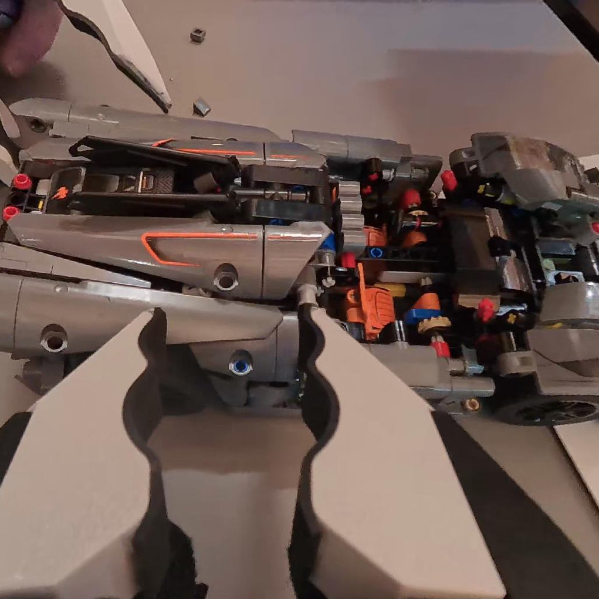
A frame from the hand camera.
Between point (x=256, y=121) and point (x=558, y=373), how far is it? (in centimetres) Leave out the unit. 21.7
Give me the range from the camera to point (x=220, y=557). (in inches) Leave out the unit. 6.6
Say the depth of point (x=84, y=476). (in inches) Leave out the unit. 2.8
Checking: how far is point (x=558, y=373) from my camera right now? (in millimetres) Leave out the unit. 178
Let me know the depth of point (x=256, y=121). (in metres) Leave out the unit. 0.303
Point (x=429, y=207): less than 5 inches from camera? no
